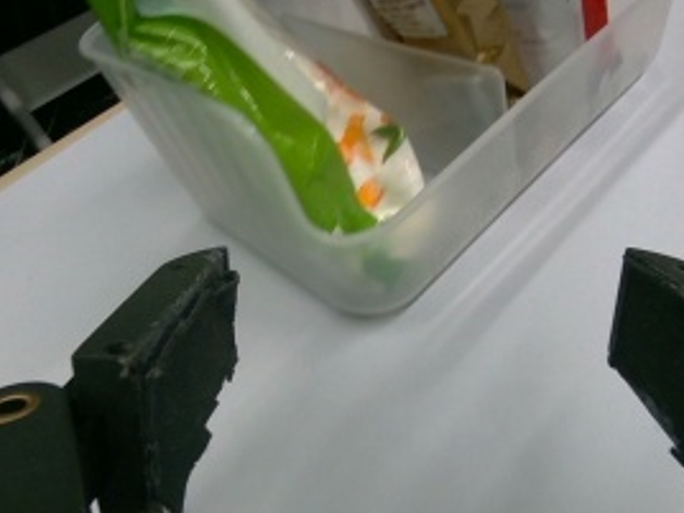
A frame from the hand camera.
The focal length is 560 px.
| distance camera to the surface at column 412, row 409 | 0.181 m |
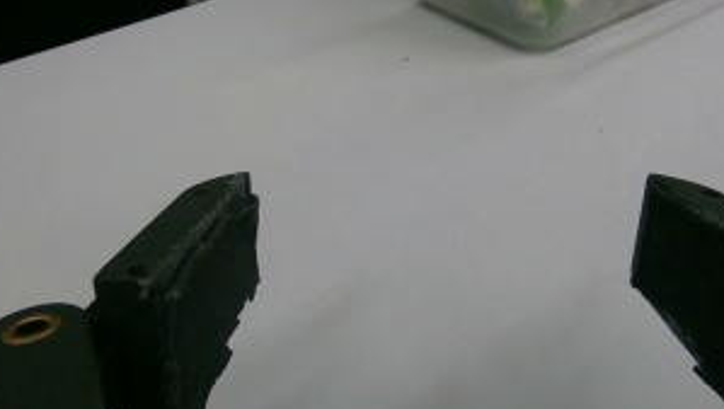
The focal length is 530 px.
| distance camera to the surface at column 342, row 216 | 0.218 m |
